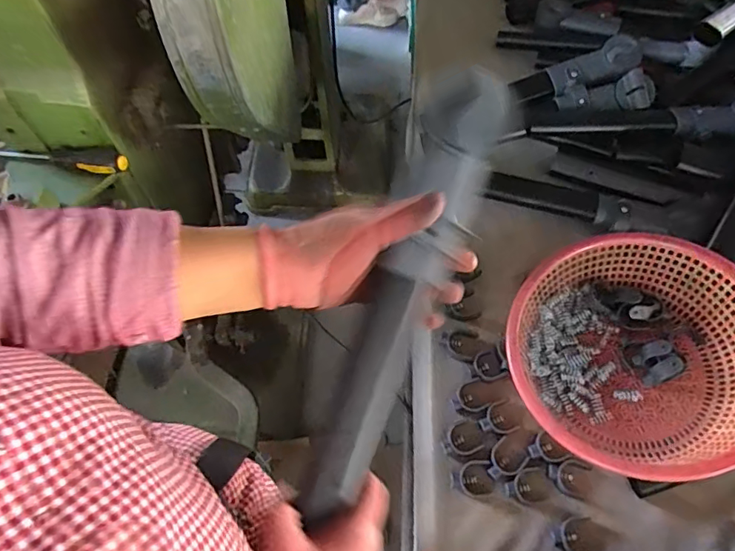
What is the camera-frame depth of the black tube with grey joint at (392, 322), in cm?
38.3
